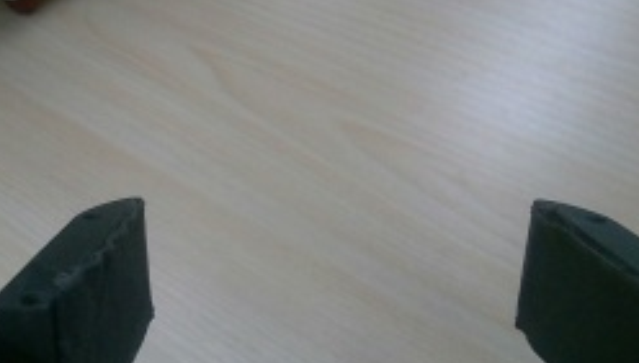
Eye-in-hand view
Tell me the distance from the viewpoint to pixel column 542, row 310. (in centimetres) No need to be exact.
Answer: 10
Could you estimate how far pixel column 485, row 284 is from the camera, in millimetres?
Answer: 190
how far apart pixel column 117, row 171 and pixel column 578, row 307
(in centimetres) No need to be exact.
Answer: 17
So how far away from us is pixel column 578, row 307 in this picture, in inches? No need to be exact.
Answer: 3
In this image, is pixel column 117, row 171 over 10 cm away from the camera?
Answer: Yes
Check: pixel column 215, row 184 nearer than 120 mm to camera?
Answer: No
